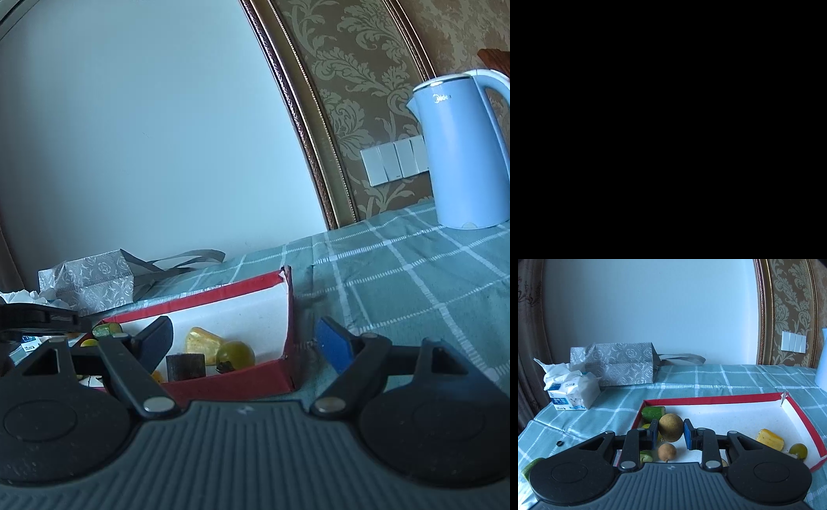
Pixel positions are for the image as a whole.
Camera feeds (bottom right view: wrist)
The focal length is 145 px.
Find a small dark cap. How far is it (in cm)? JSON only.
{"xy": [559, 443], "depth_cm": 21.8}
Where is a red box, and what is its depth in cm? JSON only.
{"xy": [710, 398], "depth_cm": 28.0}
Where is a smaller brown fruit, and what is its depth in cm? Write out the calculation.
Pixel: (666, 451)
Opposite edges: (657, 456), (676, 447)
Size in pixels = sqrt((676 - 657)^2 + (456 - 447)^2) = 21 px
Real size: about 2.8 cm
Distance = focal length * real size / size in pixels = 145 * 2.8 / 21 = 19.3 cm
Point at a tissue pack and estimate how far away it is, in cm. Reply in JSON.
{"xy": [570, 392], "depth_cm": 29.3}
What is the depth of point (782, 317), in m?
0.44
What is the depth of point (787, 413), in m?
0.24
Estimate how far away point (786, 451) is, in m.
0.16
